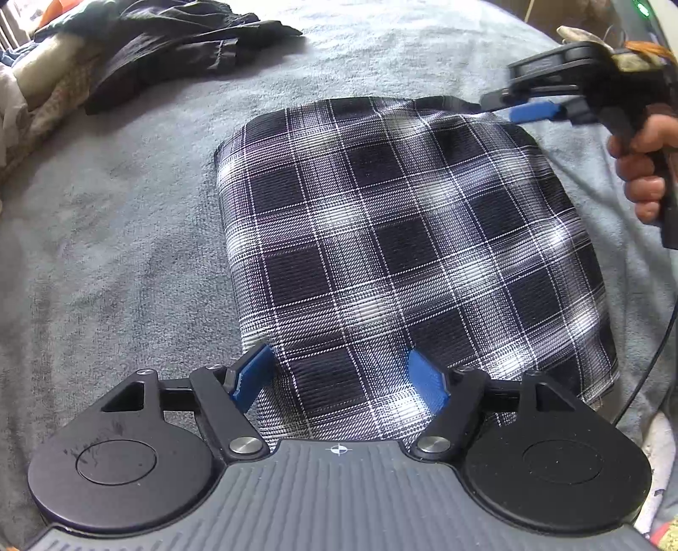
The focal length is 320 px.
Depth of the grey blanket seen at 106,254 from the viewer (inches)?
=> 7.5 in.
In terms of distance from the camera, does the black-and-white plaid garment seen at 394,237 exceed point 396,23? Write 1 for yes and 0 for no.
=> 0
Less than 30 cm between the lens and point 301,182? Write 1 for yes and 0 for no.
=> 1
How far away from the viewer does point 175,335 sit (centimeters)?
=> 16.9 cm.
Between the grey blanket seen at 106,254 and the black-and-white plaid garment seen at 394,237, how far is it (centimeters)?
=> 20.9 cm.
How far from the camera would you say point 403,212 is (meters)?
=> 0.179 m.
